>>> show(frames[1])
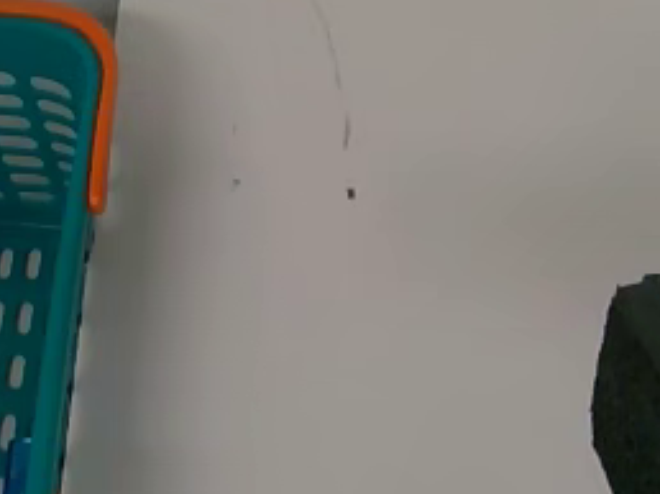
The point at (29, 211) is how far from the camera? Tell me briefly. 63.6cm or so.
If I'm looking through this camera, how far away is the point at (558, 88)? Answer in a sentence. That's 54.2cm.
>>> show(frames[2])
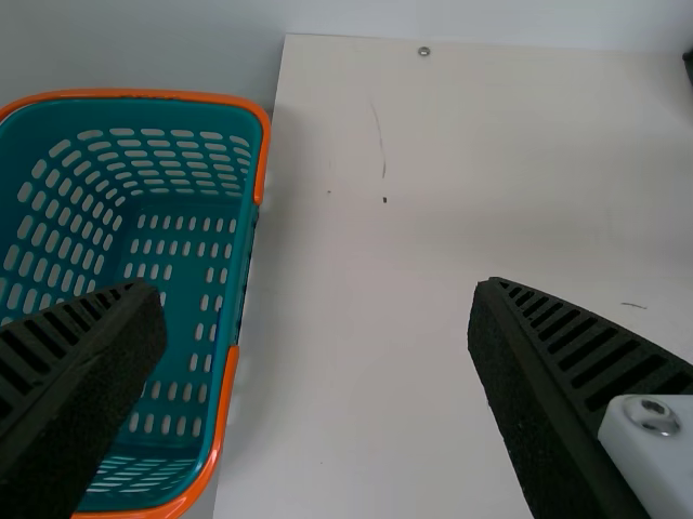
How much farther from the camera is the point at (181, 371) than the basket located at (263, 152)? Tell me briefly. by 12.6cm
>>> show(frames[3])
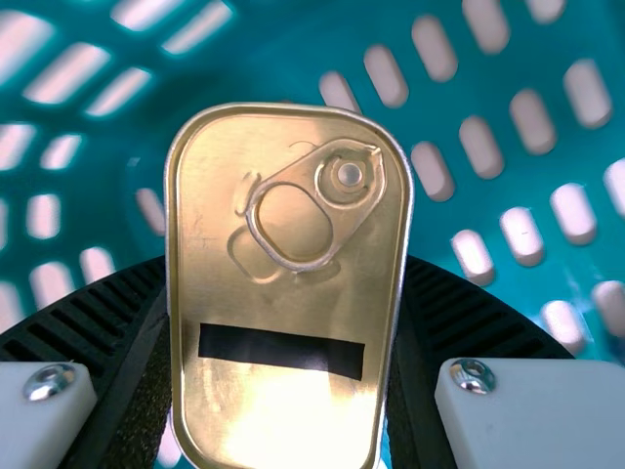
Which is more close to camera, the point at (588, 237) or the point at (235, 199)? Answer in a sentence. It looks like the point at (235, 199) is nearer.
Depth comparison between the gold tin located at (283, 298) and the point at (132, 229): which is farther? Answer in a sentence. The farther one is the point at (132, 229).
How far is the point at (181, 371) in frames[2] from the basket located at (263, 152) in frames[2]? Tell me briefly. Somewhere around 29.4cm.
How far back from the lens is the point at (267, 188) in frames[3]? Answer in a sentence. I'd say 9.1cm.
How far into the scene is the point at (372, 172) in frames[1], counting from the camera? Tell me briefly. Depth: 51.5cm.
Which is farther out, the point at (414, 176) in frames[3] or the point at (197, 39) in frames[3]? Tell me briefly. the point at (414, 176) in frames[3]
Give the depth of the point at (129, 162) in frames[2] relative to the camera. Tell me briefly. About 51.7cm from the camera.
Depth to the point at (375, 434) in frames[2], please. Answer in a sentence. It's roughly 35.6cm from the lens.
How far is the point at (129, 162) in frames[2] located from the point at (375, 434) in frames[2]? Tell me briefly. Straight line: 42.6cm.
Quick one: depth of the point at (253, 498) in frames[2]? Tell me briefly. Depth: 33.8cm.
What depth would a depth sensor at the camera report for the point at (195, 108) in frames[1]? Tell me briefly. Roughly 52.9cm.
